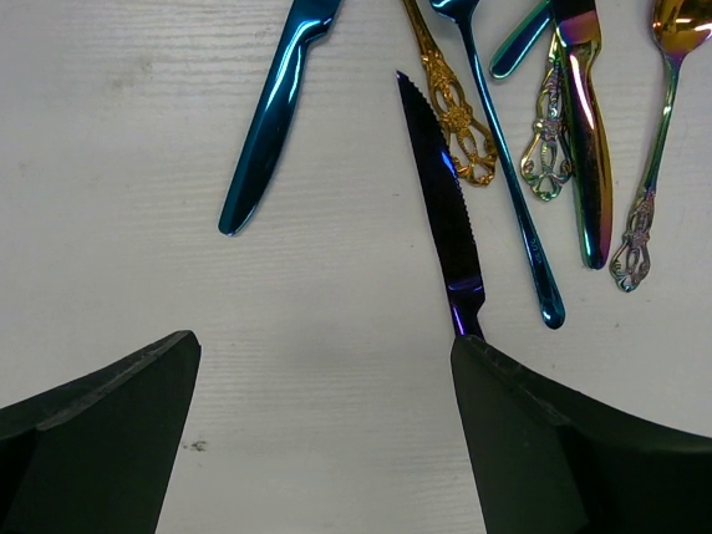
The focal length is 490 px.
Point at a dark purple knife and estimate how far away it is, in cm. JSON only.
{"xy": [445, 206], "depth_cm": 23.5}
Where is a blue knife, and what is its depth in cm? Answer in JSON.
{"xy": [313, 13], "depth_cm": 21.1}
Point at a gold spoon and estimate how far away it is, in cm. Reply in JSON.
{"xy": [691, 9], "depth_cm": 21.0}
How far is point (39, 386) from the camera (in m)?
0.252
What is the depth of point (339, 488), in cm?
27.1
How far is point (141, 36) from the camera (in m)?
0.215
